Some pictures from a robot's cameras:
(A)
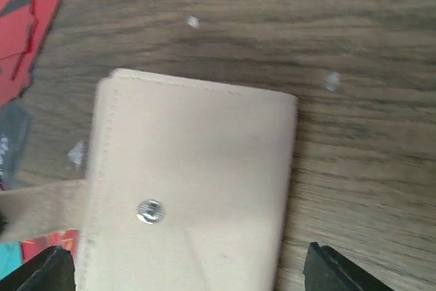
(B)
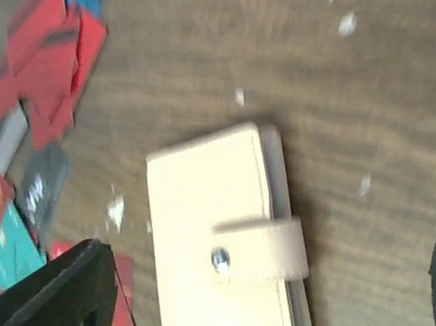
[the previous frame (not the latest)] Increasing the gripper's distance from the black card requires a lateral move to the right.
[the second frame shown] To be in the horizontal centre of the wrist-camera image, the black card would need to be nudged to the right.
